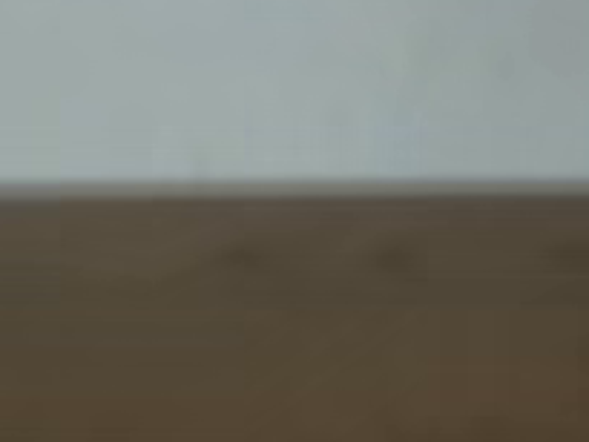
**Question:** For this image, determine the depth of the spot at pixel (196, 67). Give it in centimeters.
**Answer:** The spot at pixel (196, 67) sits about 59.9 cm away.

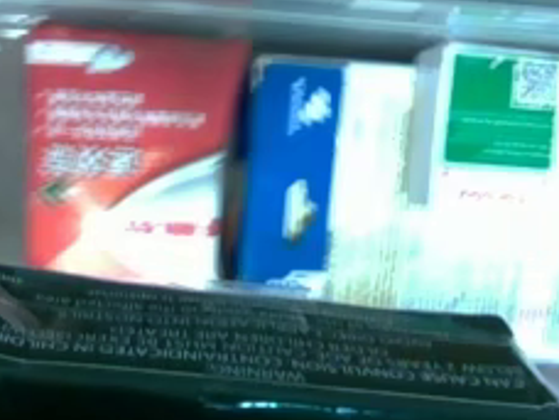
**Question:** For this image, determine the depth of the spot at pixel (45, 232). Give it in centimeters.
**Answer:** The spot at pixel (45, 232) sits about 24.0 cm away.

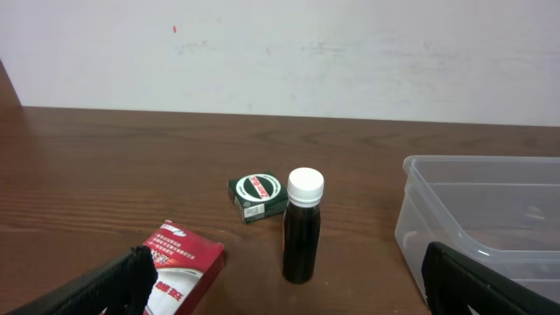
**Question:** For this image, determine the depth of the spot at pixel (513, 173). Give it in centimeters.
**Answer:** The spot at pixel (513, 173) sits about 29.0 cm away.

